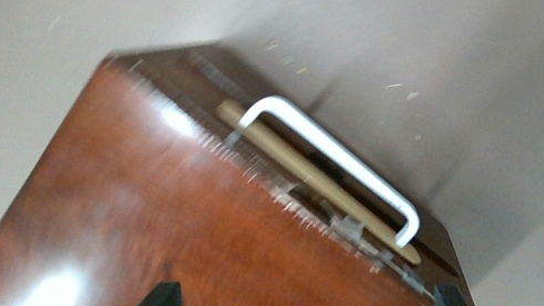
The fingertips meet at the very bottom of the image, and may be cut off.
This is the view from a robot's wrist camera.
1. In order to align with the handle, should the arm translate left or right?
Left
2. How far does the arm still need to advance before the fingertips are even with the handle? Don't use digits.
Eighteen centimetres
